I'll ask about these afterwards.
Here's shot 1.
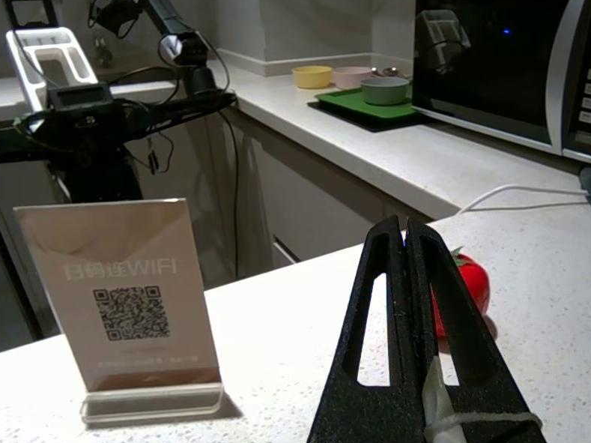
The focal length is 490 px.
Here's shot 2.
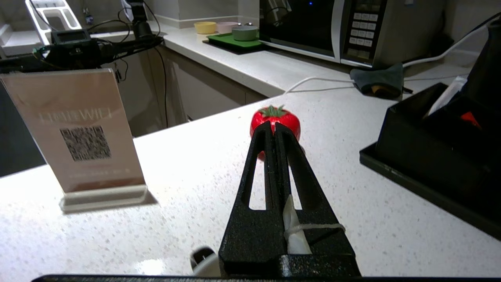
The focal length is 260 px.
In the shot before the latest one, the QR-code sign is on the left.
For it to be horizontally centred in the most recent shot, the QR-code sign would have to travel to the right.
